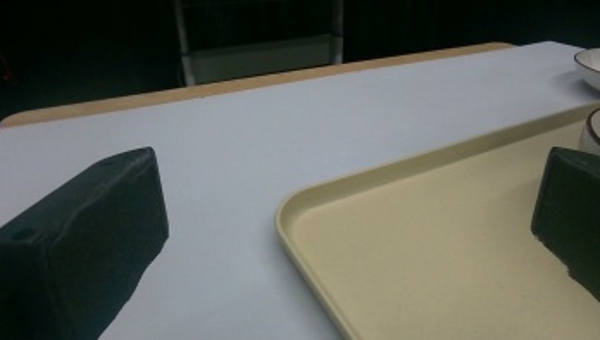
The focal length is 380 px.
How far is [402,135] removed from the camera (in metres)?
0.332

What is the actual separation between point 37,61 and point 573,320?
1992mm

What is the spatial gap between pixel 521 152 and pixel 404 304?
0.642 feet

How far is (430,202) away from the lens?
240 millimetres

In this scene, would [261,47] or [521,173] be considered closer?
[521,173]

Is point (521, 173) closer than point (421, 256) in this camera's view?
No

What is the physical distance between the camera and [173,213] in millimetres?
240

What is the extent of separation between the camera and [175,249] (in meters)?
0.212

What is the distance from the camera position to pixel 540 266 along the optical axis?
7.47 inches

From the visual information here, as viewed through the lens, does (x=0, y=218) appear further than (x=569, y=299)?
Yes

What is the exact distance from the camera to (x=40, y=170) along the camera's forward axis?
0.289 metres

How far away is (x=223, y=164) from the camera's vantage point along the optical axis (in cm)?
29.1

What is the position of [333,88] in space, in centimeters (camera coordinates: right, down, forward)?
(4.0, -9.4, 43.5)

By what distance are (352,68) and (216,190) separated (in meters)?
0.374

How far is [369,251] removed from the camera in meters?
0.205

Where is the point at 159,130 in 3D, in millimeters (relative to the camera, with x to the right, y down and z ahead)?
(-126, -36, 346)

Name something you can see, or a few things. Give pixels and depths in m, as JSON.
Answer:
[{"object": "tray", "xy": [440, 254], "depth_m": 0.201}]

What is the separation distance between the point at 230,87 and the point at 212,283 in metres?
0.354
